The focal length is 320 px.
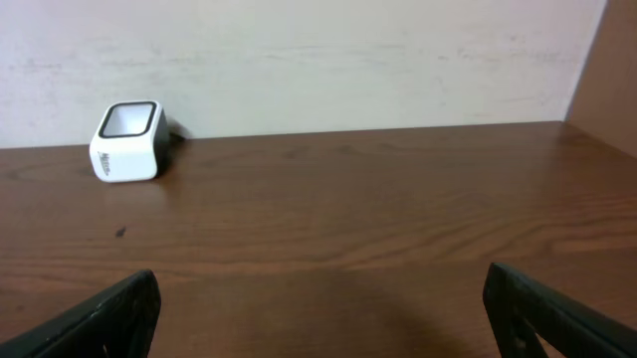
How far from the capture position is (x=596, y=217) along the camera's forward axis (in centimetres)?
38.0

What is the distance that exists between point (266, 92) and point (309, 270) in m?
0.366

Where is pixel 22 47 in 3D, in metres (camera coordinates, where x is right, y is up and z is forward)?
(-0.471, 0.210, 0.515)

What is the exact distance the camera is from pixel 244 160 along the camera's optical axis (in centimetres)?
52.7

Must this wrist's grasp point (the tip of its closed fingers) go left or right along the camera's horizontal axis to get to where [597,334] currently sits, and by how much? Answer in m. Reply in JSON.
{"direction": "right", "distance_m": 0.052}

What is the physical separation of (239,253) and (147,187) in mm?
212

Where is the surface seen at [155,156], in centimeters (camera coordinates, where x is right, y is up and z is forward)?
(-23.5, 3.1, 47.3)

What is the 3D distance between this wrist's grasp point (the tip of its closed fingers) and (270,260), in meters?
0.248

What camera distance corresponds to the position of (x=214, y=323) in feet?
0.886

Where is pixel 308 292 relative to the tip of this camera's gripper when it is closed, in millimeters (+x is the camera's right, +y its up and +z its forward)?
(-7, -71, 202)

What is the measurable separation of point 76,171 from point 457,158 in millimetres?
610

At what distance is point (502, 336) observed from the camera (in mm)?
87

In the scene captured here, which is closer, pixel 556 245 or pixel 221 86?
pixel 556 245

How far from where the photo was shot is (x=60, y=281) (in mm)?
314

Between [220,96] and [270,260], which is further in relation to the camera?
[220,96]

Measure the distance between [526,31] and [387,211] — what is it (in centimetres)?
43.4

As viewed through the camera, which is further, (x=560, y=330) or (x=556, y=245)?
(x=556, y=245)

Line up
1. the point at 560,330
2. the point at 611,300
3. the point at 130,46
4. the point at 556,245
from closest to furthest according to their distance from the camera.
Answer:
the point at 560,330, the point at 611,300, the point at 556,245, the point at 130,46

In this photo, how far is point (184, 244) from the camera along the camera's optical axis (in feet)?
1.175

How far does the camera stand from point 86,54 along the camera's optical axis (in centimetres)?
52.5

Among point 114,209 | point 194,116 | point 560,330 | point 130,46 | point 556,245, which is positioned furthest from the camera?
point 194,116

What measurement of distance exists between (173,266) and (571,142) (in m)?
0.653

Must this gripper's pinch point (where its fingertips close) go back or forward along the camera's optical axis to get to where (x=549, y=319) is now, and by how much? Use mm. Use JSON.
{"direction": "back", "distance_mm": 25}

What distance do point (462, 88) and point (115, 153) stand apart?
23.19 inches

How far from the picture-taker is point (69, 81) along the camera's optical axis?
545 mm

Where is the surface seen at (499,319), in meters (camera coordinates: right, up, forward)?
(0.051, -0.039, 0.089)

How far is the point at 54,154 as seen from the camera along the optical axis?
0.568 metres
